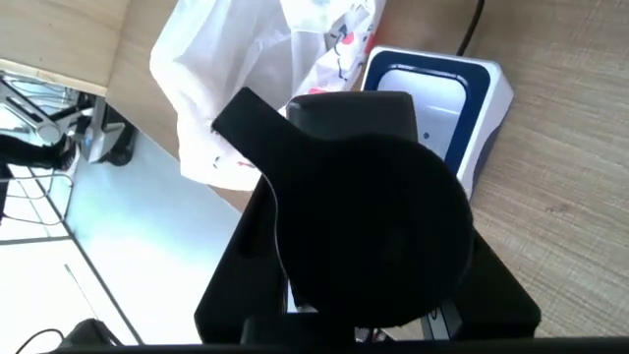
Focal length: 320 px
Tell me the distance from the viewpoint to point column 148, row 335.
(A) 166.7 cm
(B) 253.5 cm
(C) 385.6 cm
(A)
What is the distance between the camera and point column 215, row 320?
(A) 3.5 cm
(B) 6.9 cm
(B)
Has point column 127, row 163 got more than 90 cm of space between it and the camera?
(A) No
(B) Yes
(B)
